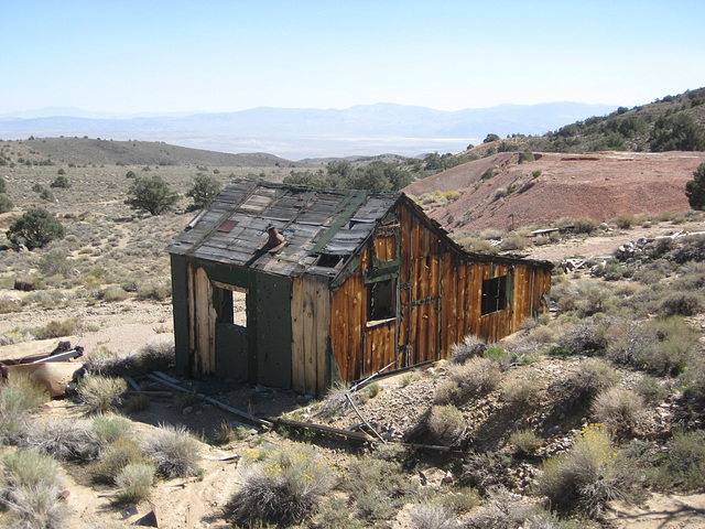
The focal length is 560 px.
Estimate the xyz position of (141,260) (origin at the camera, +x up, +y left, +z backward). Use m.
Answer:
(0.18, 9.78, -26.17)

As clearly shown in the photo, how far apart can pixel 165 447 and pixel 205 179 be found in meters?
41.1

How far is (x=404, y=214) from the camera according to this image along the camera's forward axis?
987 centimetres

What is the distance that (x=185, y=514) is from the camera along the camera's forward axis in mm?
6215

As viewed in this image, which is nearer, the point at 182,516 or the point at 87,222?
the point at 182,516

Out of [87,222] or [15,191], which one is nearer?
[87,222]

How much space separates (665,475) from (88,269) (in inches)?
911

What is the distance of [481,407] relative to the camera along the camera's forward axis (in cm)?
771

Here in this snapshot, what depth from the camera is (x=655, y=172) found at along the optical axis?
2772 centimetres

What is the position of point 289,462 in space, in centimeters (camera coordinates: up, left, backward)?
(-229, 73, -655)

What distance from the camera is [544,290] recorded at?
520 inches

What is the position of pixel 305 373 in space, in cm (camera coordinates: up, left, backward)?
(-180, 78, -936)

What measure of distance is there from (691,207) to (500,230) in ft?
25.2

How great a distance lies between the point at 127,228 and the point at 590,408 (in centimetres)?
3476

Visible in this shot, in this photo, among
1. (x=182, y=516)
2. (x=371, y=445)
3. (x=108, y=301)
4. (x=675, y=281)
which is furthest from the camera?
(x=108, y=301)

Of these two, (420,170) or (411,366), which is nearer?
(411,366)

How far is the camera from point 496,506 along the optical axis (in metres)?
5.66

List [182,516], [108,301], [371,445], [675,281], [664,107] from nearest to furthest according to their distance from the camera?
[182,516]
[371,445]
[675,281]
[108,301]
[664,107]

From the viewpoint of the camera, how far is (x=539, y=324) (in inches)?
486

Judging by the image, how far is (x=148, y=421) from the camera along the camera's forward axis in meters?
8.92

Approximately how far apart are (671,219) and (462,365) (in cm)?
1654

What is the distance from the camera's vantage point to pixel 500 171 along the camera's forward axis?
40906 millimetres

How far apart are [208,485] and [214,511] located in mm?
574
